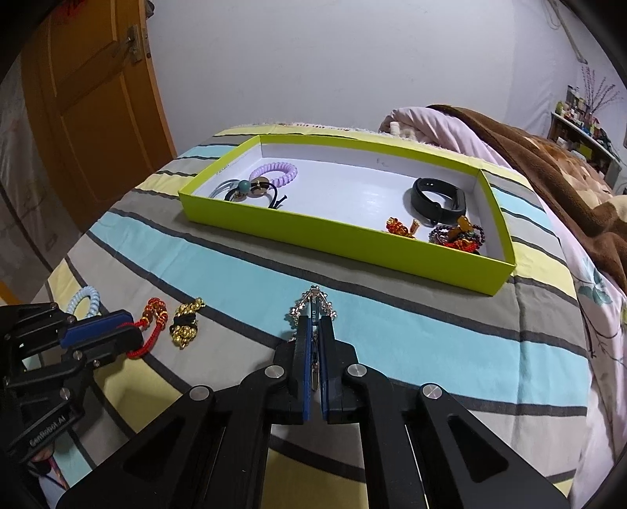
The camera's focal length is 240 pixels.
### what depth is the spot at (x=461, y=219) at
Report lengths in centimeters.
Approximately 15.4 cm

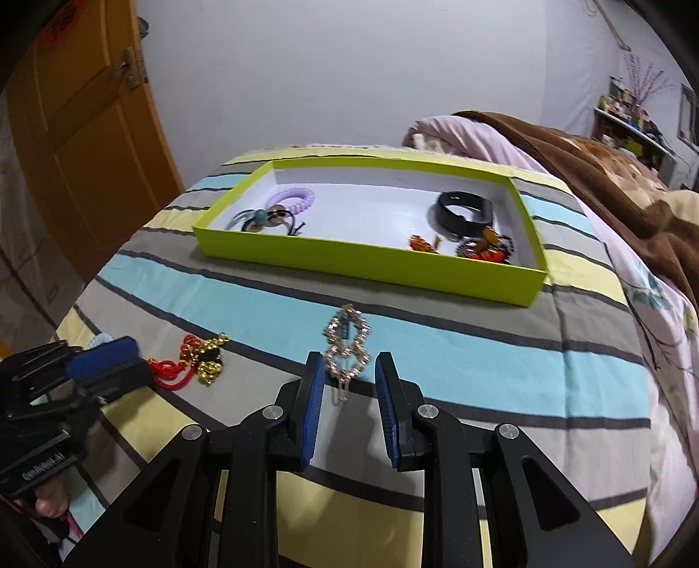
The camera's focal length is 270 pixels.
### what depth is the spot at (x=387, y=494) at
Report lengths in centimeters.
Approximately 9.7 cm

